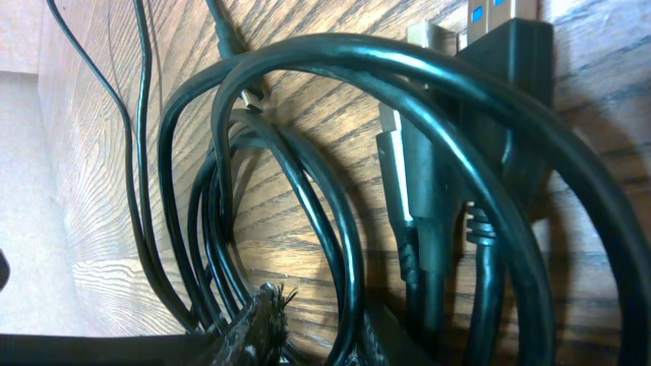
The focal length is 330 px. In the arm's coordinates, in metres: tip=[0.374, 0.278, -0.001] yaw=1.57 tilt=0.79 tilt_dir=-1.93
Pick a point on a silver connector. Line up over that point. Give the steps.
Silver connector: pixel (484, 14)
Spot straight below the gripper: (330, 297)
Error right in the picture ≈ 0.036 m
Error up in the picture ≈ 0.071 m
Picture right, in the arm's axes = (cos(yaw), sin(yaw)) = (cos(1.57), sin(1.57)) = (0.001, 1.000)
Picture up, in the arm's axes = (-sin(yaw), cos(yaw)) = (-1.000, 0.001)
Move = error right × picture right + error up × picture up = 0.036 × (0.001, 1.000) + 0.071 × (-1.000, 0.001) = (-0.071, 0.036) m
Target = tip + move = (0.374, 0.278) + (-0.071, 0.036) = (0.303, 0.314) m
Length of the move = √((-0.071)² + 0.036²) = 0.080 m
Lined up before moving (within 0.02 m)? 0.080 ≥ 0.02, so no
